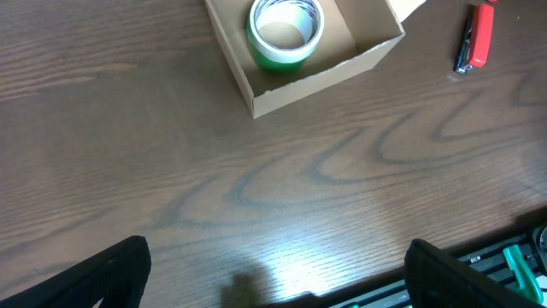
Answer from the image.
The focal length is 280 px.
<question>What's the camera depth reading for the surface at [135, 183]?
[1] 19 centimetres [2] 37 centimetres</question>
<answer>2</answer>
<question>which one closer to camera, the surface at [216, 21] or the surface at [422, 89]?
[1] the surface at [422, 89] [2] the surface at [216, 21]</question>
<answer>2</answer>
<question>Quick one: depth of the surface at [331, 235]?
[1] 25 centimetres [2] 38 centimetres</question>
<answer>2</answer>
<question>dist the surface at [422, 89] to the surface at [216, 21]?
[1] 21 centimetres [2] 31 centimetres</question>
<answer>2</answer>
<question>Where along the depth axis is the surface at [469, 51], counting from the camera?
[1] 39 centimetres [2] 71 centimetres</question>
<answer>1</answer>
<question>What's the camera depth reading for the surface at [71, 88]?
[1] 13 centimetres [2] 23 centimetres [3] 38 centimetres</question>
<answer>3</answer>
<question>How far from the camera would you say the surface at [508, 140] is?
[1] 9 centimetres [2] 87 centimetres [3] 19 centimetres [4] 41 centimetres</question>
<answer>4</answer>
